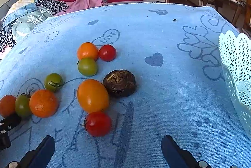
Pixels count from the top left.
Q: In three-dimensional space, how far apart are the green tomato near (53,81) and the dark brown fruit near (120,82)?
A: I get 9.7 cm.
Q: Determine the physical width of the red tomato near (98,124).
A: The red tomato near (98,124): about 2.8 cm.
